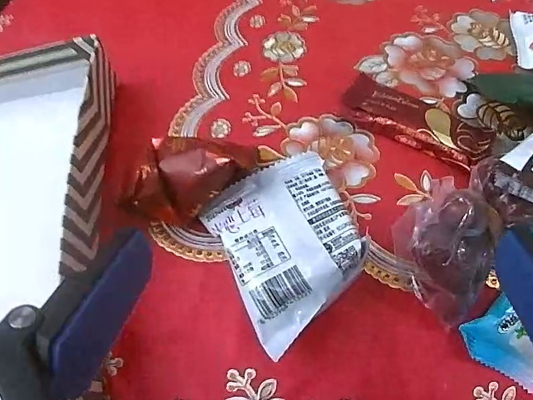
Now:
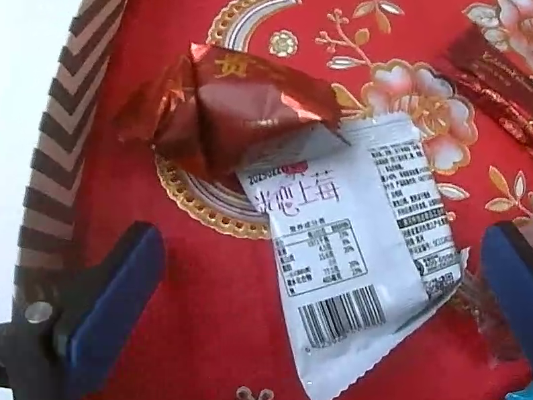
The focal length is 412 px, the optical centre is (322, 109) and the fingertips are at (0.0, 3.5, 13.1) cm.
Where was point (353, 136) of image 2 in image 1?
[272, 174]
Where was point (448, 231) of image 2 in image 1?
[350, 220]
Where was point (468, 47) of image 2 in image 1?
[360, 92]
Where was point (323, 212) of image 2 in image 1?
[255, 225]
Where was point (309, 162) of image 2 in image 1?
[243, 198]
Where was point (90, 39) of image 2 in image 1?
[88, 148]
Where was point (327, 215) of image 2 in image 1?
[258, 227]
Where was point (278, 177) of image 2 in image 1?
[224, 212]
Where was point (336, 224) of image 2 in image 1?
[265, 231]
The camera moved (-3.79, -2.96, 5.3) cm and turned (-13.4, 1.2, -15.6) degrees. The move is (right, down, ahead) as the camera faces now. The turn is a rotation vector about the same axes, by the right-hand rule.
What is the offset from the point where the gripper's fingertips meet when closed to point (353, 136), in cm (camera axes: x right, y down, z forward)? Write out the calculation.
Same point in image 1: (272, 174)
Lens distortion: small
With the camera's turn undone = (272, 174) rotated by (13.4, -1.2, 15.6) degrees = (261, 61)
Parallax in x = 261 - 353 = -92 px
Pixels from centre = 261 - 322 = -61 px
Depth = (focal length · move right - pixels from centre · move ahead) / parallax = (412 · (-3.79) - (-61) · 5.3) / (-92) = (-1561.48 - (-323.3)) / (-92) = -1238.18 / (-92) = 13.5 cm
Right of the camera = (x - centre x) · depth / focal length = (353 - 322) · 13.5 / 412 = 1.0 cm
Down from the camera = (y - centre y) · depth / focal length = (136 - 109) · 13.5 / 412 = 0.9 cm
From the fingertips = (right, down, depth) - fingertips = (1.0, 0.9, 13.5) - (0.0, 3.5, 13.1) = (1.0, -2.6, 0.4) cm
Would the fingertips close on that exact spot? no
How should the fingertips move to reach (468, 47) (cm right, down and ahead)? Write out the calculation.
Same point in image 1: (360, 92)
Lens distortion: too large to triangulate
Depth by eye ≈ 16.4 cm
Right of the camera ≈ 6.2 cm
Down from the camera ≈ -2.6 cm
From the fingertips = (right, down, depth) - fingertips = (6.2, -2.6, 16.4) - (0.0, 3.5, 13.1) = (6.2, -6.1, 3.3) cm
Would the fingertips close on that exact spot? no
